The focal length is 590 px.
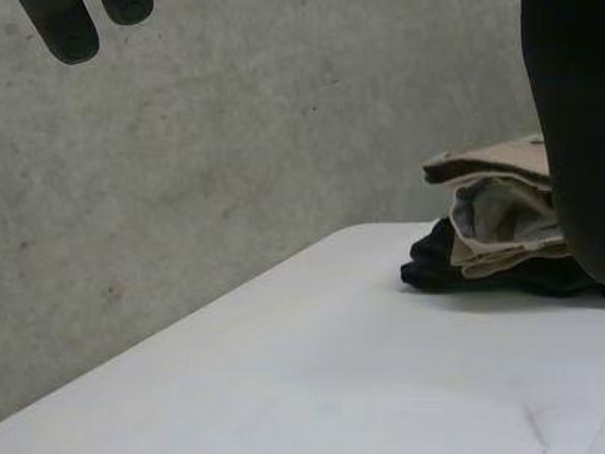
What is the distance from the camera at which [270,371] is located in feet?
1.83

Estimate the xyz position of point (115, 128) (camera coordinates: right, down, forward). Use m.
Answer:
(-0.234, -0.124, 0.726)

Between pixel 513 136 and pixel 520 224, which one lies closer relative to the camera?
pixel 520 224

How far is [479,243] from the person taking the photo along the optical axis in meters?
0.56

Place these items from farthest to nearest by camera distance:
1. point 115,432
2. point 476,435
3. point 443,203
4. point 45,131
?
point 443,203 → point 45,131 → point 115,432 → point 476,435

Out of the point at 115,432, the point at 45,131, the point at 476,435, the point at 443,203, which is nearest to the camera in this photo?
the point at 476,435

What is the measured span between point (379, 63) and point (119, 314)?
665 millimetres

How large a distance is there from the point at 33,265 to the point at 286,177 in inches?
15.91

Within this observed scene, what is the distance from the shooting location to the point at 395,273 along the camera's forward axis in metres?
0.72

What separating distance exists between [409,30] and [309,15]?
0.28 m

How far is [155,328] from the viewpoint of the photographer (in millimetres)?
764

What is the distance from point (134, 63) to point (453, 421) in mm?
577

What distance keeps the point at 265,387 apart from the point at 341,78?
2.097ft

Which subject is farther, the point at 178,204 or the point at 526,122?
the point at 526,122

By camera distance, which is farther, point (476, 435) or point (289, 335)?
point (289, 335)

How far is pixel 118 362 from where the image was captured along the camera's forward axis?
0.70m

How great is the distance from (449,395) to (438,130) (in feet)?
2.84

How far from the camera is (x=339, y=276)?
2.532 ft

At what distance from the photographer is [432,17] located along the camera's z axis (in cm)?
121.4

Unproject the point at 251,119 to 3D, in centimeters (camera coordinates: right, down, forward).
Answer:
(-7.7, -16.3, 87.7)

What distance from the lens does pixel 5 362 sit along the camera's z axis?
637 mm

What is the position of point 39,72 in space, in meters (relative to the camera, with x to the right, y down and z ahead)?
(-0.303, -0.179, 0.660)

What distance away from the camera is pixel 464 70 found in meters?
1.30
